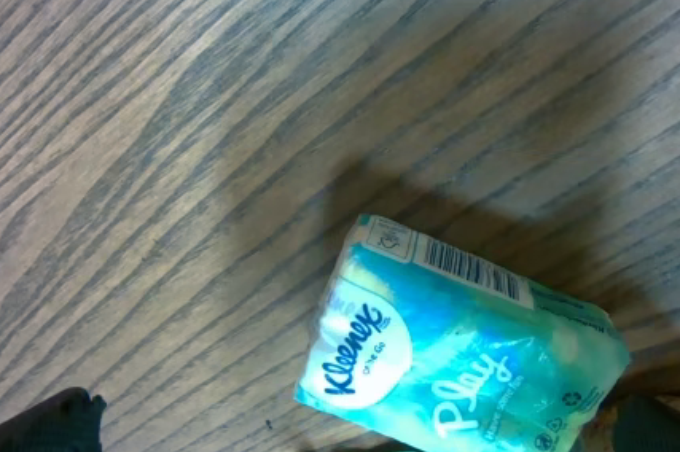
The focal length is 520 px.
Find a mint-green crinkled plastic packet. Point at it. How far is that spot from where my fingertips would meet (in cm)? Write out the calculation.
Where the fingertips would meet: at (368, 418), depth ≈ 9.5 cm
Mint-green crinkled plastic packet: at (464, 360), depth ≈ 12.7 cm
Forward = object depth - fingertip depth = 12.7 - 9.5 = 3.2 cm
Right of the fingertips ≈ 2.3 cm
Down from the fingertips ≈ -0.2 cm
Straight-line distance = sqrt(forward^2 + right^2 + down^2) = sqrt(3.2^2 + 2.3^2 + (-0.2)^2) = 3.9 cm
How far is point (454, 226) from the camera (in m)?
0.144
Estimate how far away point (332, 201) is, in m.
0.146
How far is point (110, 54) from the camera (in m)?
0.140
